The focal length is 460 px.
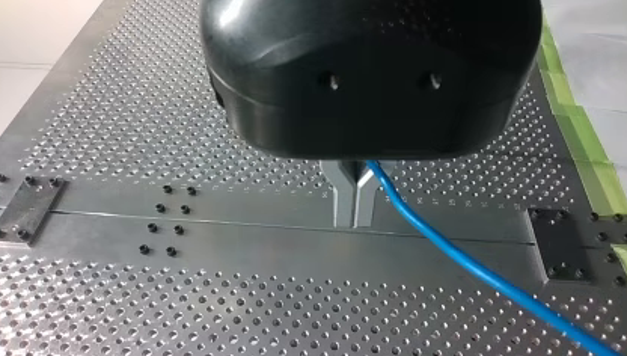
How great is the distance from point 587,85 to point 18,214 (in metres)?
0.84

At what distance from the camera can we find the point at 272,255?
1.692 feet

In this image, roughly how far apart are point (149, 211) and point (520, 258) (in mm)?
438

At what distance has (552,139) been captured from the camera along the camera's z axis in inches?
25.62

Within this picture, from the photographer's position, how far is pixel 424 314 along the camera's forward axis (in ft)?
1.54

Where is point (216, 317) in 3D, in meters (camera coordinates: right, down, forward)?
(-0.099, 0.143, 0.467)

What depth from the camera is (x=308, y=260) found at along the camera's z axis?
0.51m

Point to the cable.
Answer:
(461, 258)

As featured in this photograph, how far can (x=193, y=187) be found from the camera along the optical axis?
57.9cm

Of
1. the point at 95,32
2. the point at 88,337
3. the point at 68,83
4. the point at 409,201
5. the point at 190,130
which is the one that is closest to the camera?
the point at 88,337

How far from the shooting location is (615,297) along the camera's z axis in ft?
1.59

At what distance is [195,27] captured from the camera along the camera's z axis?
836mm

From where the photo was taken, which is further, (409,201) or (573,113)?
(573,113)

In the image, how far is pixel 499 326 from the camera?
1.518 feet

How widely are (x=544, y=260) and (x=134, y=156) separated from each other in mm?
525

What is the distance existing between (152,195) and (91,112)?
200 mm

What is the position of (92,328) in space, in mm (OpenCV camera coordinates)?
(-220, 150, 458)

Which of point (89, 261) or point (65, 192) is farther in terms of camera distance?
point (65, 192)
